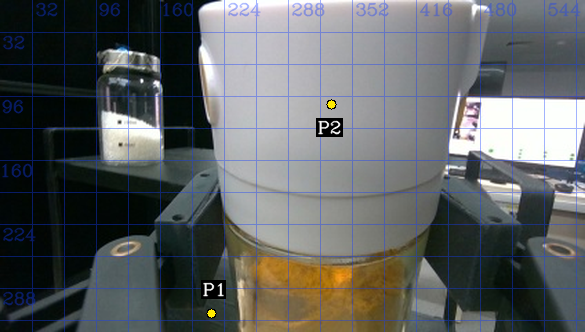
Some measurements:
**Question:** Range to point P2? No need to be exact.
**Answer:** 2 in.

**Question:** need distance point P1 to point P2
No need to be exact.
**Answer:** 12 in.

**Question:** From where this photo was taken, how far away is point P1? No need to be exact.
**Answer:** 12 in.

